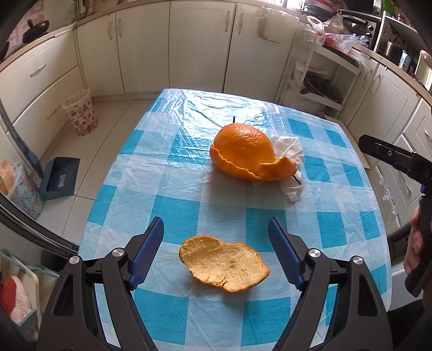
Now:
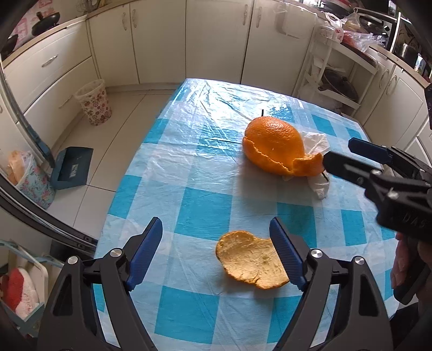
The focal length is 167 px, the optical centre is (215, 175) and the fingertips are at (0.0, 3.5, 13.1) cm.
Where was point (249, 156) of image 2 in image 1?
[216, 163]
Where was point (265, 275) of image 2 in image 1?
[232, 278]
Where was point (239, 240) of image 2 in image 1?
[203, 245]
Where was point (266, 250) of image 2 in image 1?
[233, 254]
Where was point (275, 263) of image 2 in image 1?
[242, 267]
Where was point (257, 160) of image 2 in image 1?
[224, 167]
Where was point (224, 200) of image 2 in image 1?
[192, 207]
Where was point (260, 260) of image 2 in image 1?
[227, 264]
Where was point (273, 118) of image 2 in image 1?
[242, 125]
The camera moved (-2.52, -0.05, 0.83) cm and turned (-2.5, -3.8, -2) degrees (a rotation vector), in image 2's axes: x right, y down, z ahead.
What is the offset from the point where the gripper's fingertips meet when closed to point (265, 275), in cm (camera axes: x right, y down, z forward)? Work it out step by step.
Match in image 1: (232, 278)
Lens distortion: too large to triangulate
Depth by eye: about 13.4 cm
Right of the camera: about 4.8 cm
Down from the camera: about 9.5 cm
Offset = (right, down, depth) - fingertips = (4.8, 9.5, 13.4) - (0.0, 3.5, 13.1) = (4.8, 6.0, 0.3) cm
Between the fingers? no
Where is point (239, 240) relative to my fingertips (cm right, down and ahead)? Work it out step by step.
Match in image 1: (203, 245)
Lens distortion: small
With the camera's turn undone = (203, 245) rotated by (2.5, 3.8, 2) degrees = (212, 236)
Shift in x = 212 - 239 = -27 px
Pixels from centre = 212 - 215 = -3 px
Depth = (focal length * move right - pixels from centre * move ahead) / shift = (167 * (-2.52) - (-3) * 0.83) / (-27) = (-420.84 - (-2.49)) / (-27) = -418.35 / (-27) = 15.5 cm
Right of the camera: about 2.3 cm
Down from the camera: about 6.4 cm
Offset = (right, down, depth) - fingertips = (2.3, 6.4, 15.5) - (0.0, 3.5, 13.1) = (2.3, 2.9, 2.4) cm
Between the fingers? no
